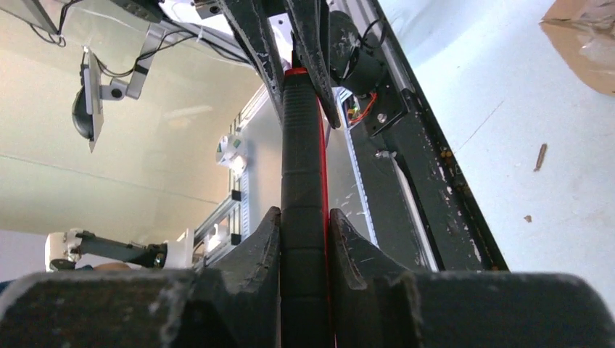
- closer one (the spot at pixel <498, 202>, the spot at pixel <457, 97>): The spot at pixel <498, 202>
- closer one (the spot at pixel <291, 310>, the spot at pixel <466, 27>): The spot at pixel <291, 310>
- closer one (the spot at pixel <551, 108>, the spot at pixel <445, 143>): The spot at pixel <551, 108>
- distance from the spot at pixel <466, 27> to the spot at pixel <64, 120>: 133 centimeters
